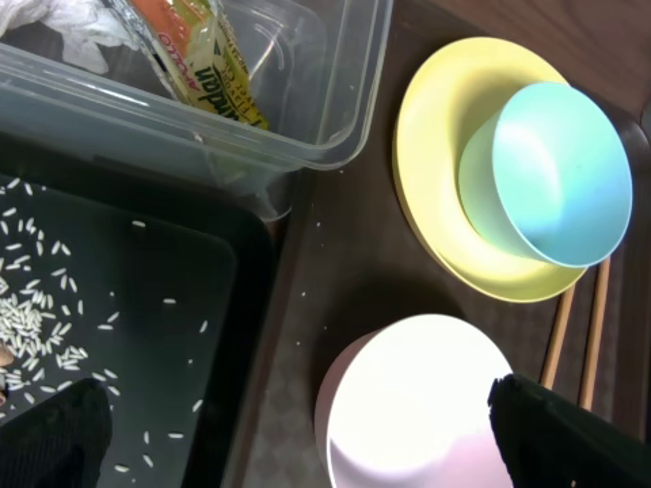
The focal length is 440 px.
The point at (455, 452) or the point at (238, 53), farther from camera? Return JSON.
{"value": "point at (455, 452)"}

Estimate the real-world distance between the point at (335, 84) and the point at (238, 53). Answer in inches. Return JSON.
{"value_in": 2.8}

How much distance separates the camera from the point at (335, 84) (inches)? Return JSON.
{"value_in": 7.6}

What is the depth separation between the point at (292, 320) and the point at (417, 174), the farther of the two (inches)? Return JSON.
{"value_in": 1.6}

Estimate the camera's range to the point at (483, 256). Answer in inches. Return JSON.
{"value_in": 12.0}

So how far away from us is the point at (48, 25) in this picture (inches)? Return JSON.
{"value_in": 7.9}

